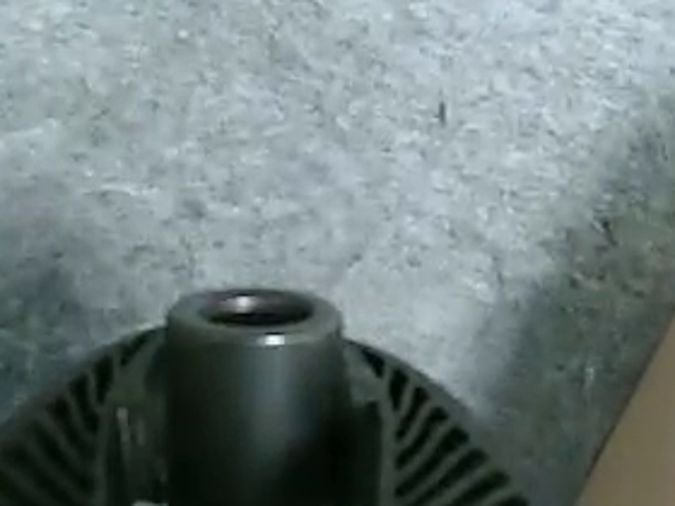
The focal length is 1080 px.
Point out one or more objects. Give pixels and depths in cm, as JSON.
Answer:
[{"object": "black sleeve", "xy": [254, 468], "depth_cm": 11.1}]

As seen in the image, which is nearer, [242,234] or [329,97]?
[242,234]

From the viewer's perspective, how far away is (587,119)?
268 millimetres

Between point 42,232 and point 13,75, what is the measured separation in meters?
0.04

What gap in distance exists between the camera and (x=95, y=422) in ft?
0.35

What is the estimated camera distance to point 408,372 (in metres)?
0.12

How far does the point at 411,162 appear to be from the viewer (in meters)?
0.24

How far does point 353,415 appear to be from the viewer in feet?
0.38

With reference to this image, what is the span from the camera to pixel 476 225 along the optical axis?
23.5 cm

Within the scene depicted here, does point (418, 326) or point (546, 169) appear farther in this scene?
point (546, 169)

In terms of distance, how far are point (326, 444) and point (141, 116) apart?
12.2 centimetres

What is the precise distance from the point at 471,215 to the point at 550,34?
2.85 inches

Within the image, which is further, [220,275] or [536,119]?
[536,119]

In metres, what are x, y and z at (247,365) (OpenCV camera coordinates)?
(-0.009, 0.011, 0.109)

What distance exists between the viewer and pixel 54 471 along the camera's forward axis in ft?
0.33

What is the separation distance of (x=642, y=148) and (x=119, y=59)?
5.08 inches

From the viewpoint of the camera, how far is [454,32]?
0.885ft

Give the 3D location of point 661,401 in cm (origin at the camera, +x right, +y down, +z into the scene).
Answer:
(5.7, 2.6, 19.7)
